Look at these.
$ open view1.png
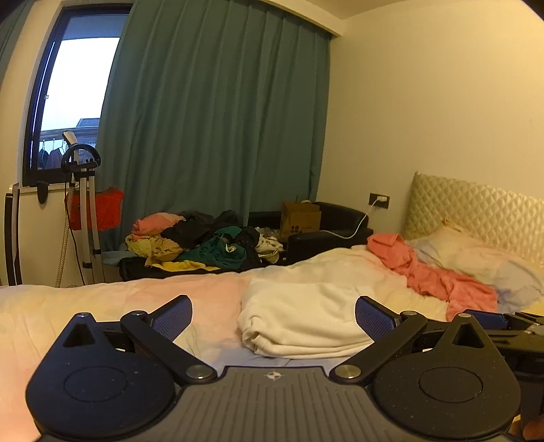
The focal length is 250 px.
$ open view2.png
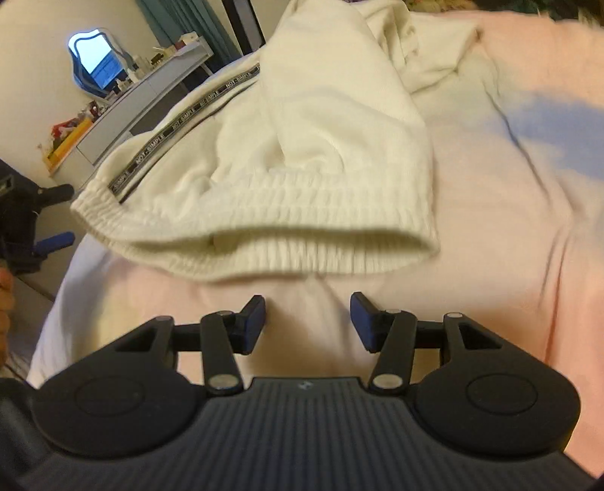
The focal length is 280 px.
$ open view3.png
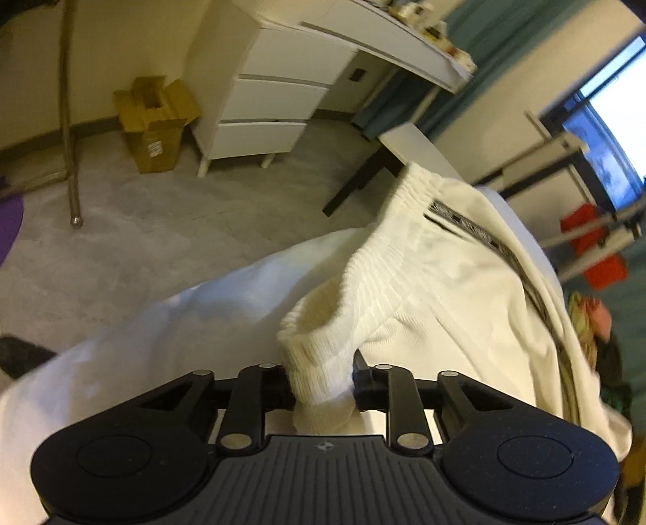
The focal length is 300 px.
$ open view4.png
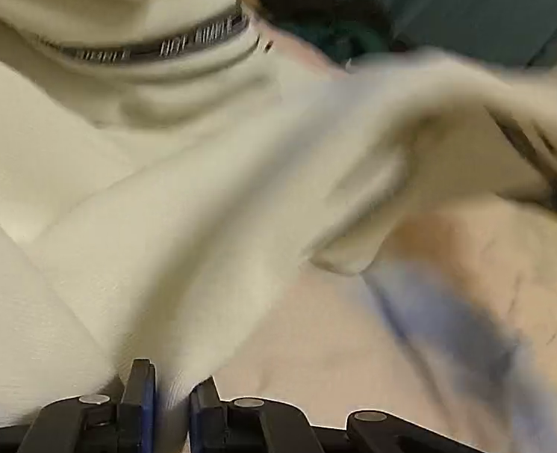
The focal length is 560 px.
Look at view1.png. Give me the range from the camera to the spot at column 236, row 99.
~1.66m
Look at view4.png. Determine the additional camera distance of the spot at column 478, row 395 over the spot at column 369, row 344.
~0.07m
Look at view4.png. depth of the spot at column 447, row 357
~0.39m
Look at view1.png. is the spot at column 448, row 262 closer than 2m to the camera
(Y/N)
Y
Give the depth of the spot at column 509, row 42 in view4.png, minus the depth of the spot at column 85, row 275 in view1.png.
0.86m
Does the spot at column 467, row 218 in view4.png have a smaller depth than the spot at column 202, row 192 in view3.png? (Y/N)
Y
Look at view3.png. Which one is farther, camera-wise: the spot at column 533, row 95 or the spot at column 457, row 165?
the spot at column 457, row 165
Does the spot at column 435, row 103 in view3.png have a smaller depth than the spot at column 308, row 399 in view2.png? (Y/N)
N
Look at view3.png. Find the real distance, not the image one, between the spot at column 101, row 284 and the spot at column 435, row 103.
~1.81m
